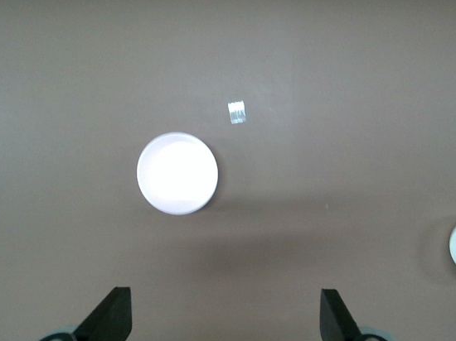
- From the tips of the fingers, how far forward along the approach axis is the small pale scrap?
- 35.6 cm
